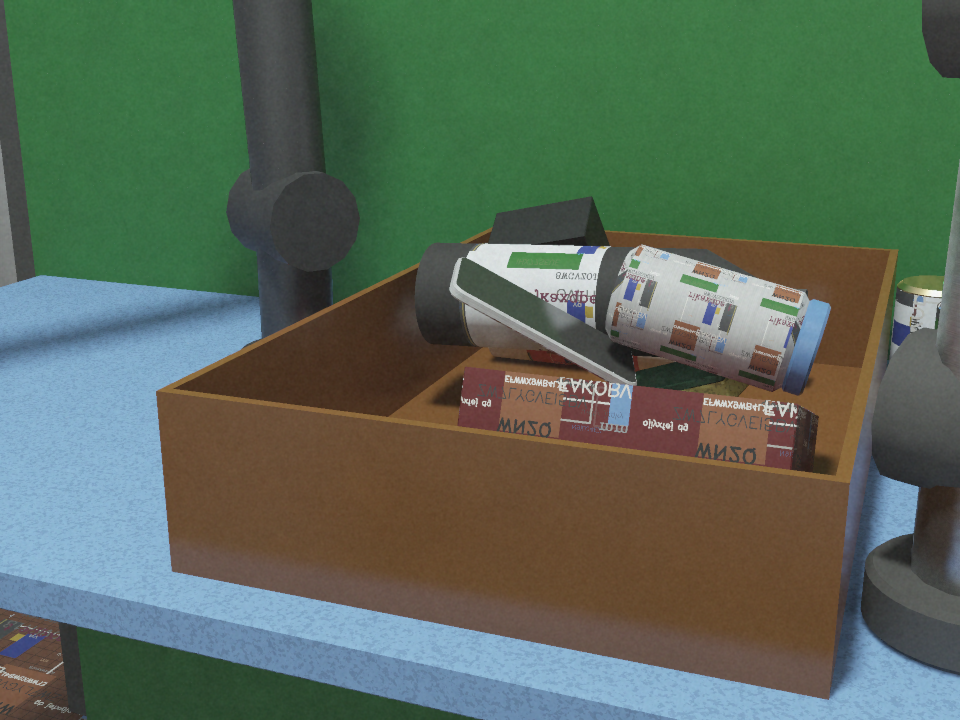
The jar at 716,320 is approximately 0.071 m in width.
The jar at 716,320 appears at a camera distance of 0.800 m.
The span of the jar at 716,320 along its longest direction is 0.143 m.
